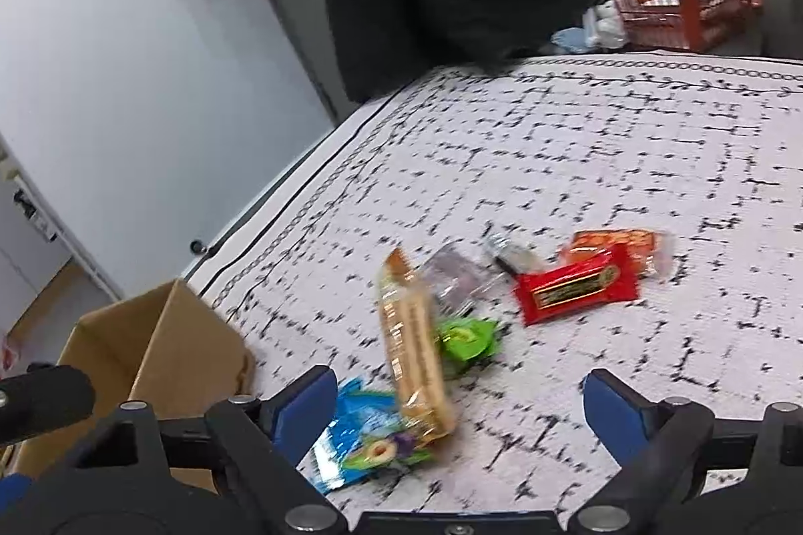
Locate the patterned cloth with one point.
[745, 189]
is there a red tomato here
no
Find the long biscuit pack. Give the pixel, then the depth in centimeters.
[415, 349], 24.0 centimetres
